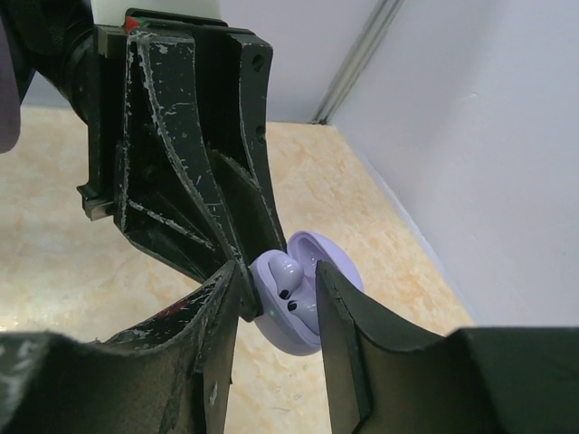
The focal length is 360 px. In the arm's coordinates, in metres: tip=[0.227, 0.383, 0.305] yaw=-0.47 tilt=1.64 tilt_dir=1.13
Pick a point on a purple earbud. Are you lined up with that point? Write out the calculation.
Purple earbud: at (284, 276)
Spot straight below the gripper: (280, 268)
Offset right in the image ≈ 0.002 m
Offset up in the image ≈ -0.002 m
Image right, in the arm's axes = (cos(yaw), sin(yaw)) = (cos(-0.47), sin(-0.47)) = (0.892, -0.453)
Image up, in the arm's axes = (-sin(yaw), cos(yaw)) = (0.453, 0.892)
Move = offset right × image right + offset up × image up = 0.002 × (0.892, -0.453) + (-0.002) × (0.453, 0.892) = (0.001, -0.003) m
Goal = tip + move = (0.227, 0.383) + (0.001, -0.003) = (0.228, 0.380) m
Length of the move = √(0.001² + (-0.003)²) = 0.003 m
Lined up (within 0.02 m)? 0.003 < 0.02, so yes
